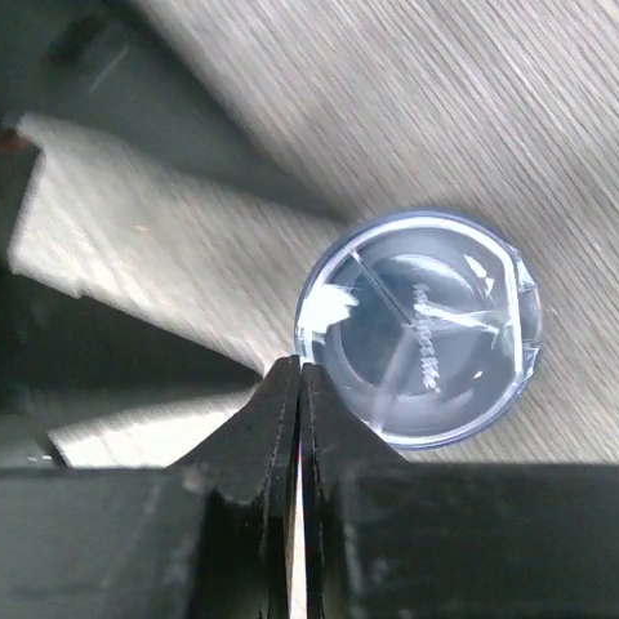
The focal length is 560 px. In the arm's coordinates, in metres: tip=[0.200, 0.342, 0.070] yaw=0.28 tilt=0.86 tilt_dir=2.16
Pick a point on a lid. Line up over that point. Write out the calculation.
Lid: pixel (417, 321)
Spot straight below the gripper: (335, 354)
Error right in the image ≈ 0.025 m
Error up in the image ≈ 0.012 m
Image right, in the arm's axes = (cos(yaw), sin(yaw)) = (cos(0.28), sin(0.28)) = (0.961, 0.276)
Image up, in the arm's axes = (-sin(yaw), cos(yaw)) = (-0.276, 0.961)
Move = error right × image right + error up × image up = 0.025 × (0.961, 0.276) + 0.012 × (-0.276, 0.961) = (0.021, 0.018) m
Goal = tip + move = (0.200, 0.342) + (0.021, 0.018) = (0.221, 0.360) m
Length of the move = √(0.021² + 0.018²) = 0.028 m
Lined up to begin with (within 0.02 m)? 0.028 ≥ 0.02, so no
